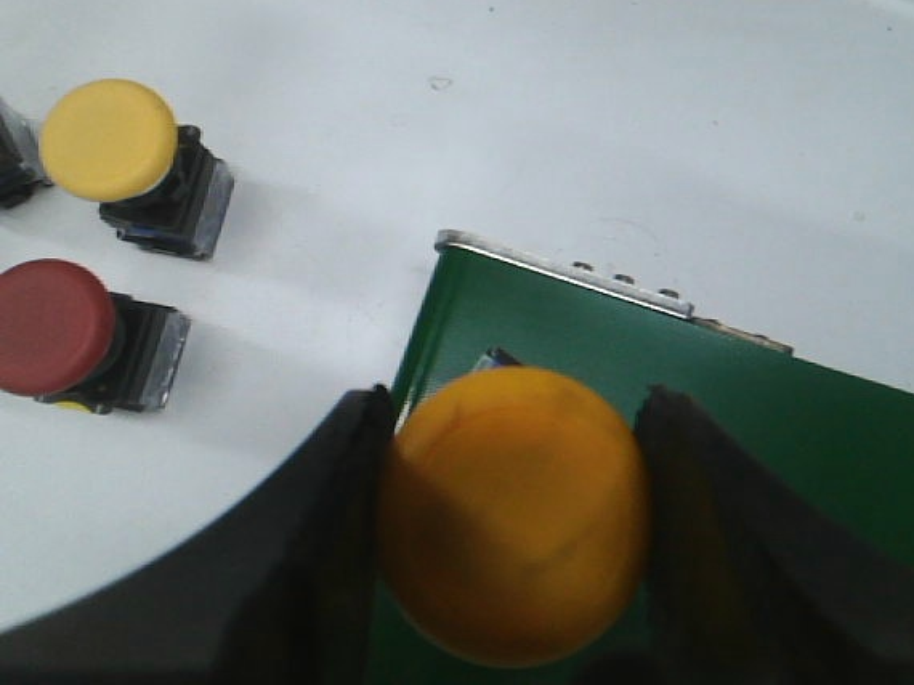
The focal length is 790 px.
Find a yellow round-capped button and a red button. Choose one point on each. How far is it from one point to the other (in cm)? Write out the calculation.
Yellow round-capped button: at (108, 140), depth: about 23.0 cm
Red button: at (55, 307), depth: about 21.8 cm
Gap in the image plane: about 4.8 cm
Depth gap = 23.0 - 21.8 = 1.2 cm
Total distance = sqrt(gap in the image plane^2 + depth gap^2) = sqrt(4.8^2 + 1.2^2) = 4.9 cm
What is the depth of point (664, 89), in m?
0.331
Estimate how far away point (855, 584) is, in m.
0.065
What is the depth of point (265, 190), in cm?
30.7
